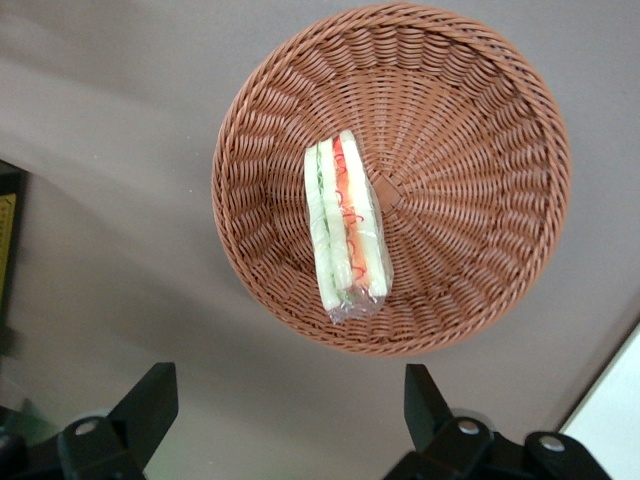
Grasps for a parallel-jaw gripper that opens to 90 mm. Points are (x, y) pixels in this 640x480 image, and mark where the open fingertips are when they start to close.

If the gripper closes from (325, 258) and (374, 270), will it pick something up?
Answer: No

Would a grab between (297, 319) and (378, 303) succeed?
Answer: No

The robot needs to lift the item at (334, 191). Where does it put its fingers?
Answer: [[305, 253], [389, 236]]

